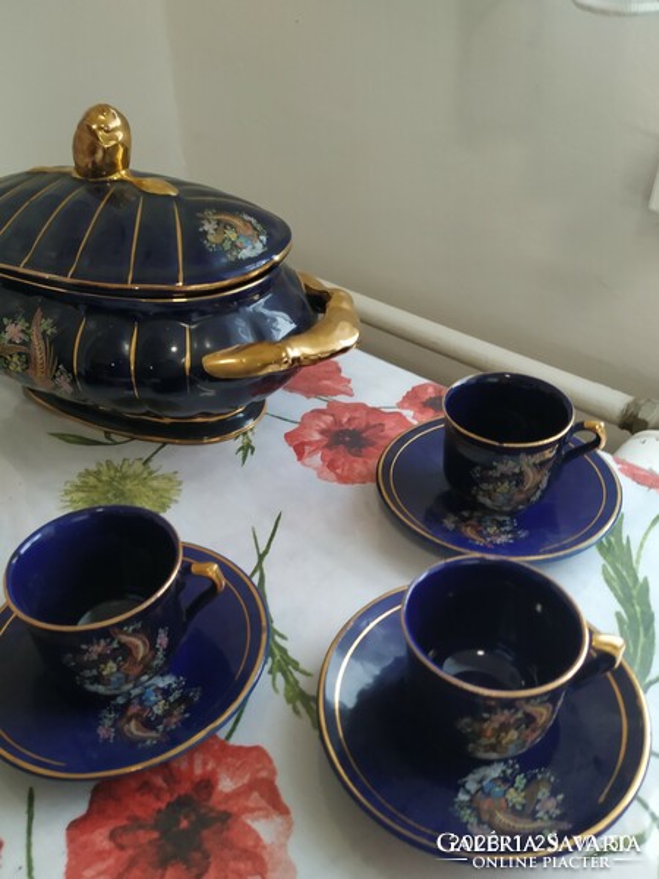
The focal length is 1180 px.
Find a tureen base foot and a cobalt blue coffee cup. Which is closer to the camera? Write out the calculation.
Tureen base foot: at (151, 424), depth ≈ 58.0 cm
Cobalt blue coffee cup: at (495, 655), depth ≈ 45.8 cm
Depths: 45.8 < 58.0
Answer: cobalt blue coffee cup
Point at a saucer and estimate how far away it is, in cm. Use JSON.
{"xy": [467, 785], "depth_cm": 40.6}
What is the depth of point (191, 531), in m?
0.538
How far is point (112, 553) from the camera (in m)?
0.468
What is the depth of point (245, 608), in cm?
46.8
